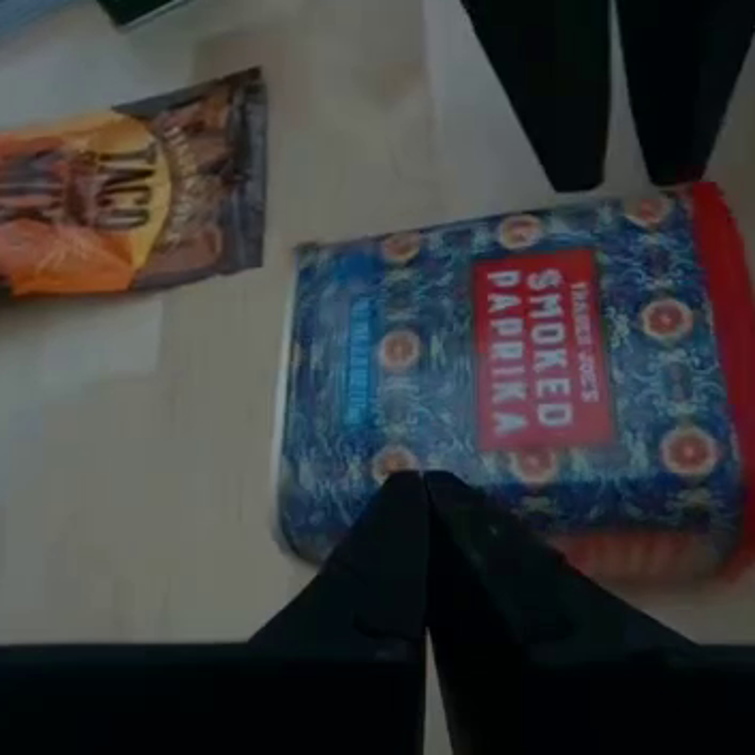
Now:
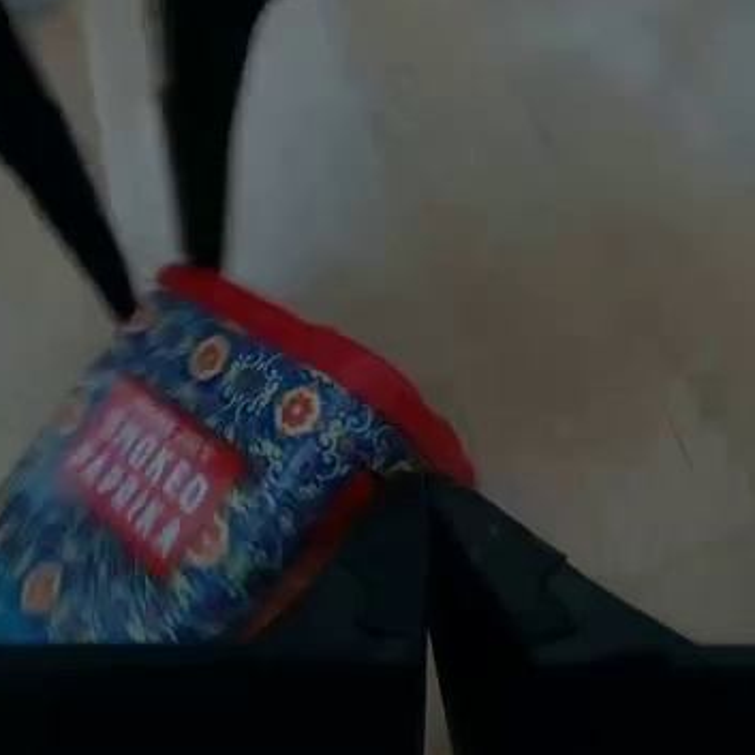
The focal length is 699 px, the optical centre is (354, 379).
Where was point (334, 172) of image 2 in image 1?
hidden
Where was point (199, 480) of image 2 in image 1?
moved
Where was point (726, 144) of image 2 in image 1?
out of view
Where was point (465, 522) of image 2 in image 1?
on the gripper
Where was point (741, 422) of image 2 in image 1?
out of view
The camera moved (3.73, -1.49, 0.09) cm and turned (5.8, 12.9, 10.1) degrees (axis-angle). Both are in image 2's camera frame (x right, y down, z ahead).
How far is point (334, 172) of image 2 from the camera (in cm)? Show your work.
Same point in image 1: hidden, so can't triangulate
Estimated depth ~ 20.7 cm
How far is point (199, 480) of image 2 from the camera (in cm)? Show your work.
Same point in image 1: it moved, so can't triangulate
Estimated depth ~ 10.4 cm
